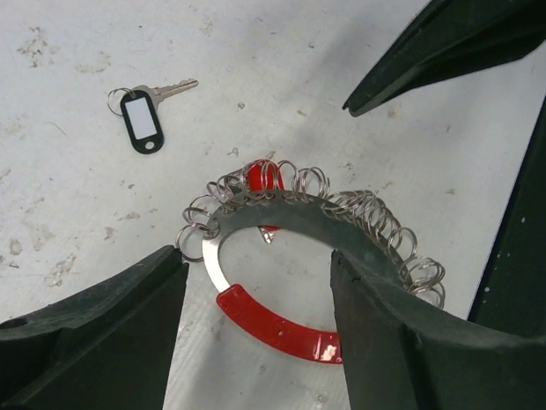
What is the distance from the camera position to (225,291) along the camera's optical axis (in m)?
0.221

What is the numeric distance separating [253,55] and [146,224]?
5.90 inches

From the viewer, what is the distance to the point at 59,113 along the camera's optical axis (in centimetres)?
26.0

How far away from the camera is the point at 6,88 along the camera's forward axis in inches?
10.40

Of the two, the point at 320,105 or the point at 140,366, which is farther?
the point at 320,105

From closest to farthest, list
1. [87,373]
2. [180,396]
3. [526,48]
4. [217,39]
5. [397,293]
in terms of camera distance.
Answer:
[87,373] < [397,293] < [526,48] < [180,396] < [217,39]

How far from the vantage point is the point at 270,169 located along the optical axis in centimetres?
25.2

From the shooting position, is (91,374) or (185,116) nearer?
(91,374)

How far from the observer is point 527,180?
0.267 m

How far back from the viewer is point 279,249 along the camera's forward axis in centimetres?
23.7

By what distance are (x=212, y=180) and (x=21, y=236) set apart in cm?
12.1

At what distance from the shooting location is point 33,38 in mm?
281

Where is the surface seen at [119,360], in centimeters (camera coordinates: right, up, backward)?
(-3.5, -3.5, -8.6)

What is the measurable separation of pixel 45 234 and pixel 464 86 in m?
0.312

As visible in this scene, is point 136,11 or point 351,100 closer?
point 351,100

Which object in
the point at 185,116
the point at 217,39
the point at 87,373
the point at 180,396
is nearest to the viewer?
the point at 87,373

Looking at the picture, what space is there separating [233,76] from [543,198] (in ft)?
0.768

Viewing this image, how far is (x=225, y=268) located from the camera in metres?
0.231

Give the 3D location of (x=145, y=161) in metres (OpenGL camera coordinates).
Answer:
(-0.084, 0.028, -0.252)

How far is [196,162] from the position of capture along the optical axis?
0.254 meters

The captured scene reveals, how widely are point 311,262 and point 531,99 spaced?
21.8cm

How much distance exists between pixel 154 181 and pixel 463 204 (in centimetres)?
20.6

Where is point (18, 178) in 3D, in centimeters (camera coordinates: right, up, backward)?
(-16.4, 1.7, -24.1)
